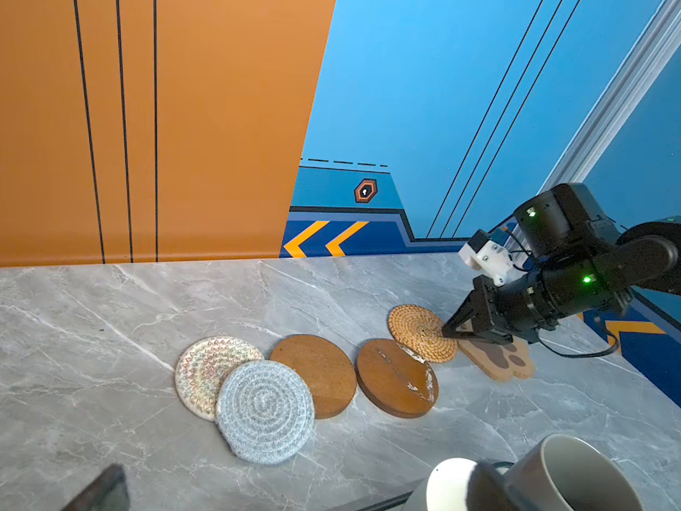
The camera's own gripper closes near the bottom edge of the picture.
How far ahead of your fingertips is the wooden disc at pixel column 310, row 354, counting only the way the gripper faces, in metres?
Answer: about 0.311 m
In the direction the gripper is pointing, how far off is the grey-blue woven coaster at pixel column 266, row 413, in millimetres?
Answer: about 225 mm
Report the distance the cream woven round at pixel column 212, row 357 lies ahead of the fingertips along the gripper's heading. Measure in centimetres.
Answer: about 28.7 cm
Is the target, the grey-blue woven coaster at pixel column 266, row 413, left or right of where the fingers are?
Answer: left
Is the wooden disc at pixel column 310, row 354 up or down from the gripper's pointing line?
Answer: down
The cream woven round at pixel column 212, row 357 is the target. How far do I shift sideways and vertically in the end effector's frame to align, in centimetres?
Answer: left by 9.9 cm / down by 18.5 cm
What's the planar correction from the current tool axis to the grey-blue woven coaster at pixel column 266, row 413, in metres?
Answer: left by 0.031 m / down by 0.207 m
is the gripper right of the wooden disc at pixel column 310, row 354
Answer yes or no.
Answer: no
